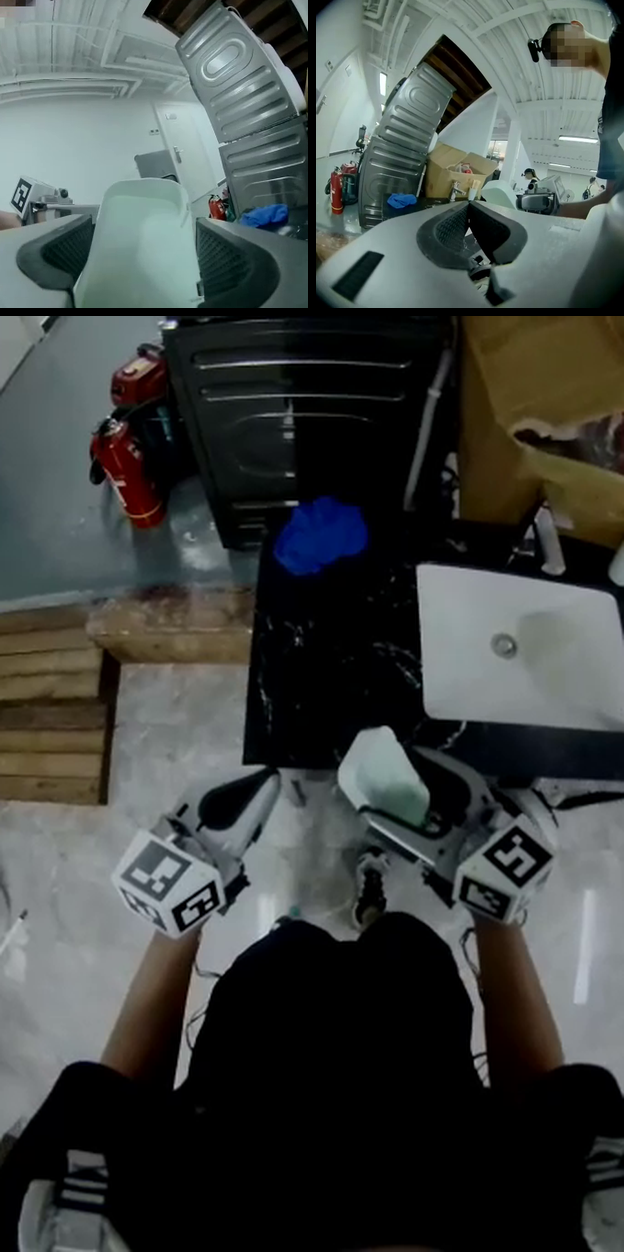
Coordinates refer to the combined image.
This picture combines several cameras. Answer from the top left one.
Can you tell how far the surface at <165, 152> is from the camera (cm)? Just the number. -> 229.2
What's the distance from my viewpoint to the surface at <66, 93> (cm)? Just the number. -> 168.5
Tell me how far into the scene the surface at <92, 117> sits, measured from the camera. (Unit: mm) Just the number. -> 1962
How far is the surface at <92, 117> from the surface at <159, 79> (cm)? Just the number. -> 144.8
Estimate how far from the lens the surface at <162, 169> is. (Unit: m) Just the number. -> 2.147
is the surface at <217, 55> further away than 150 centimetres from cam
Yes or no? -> no
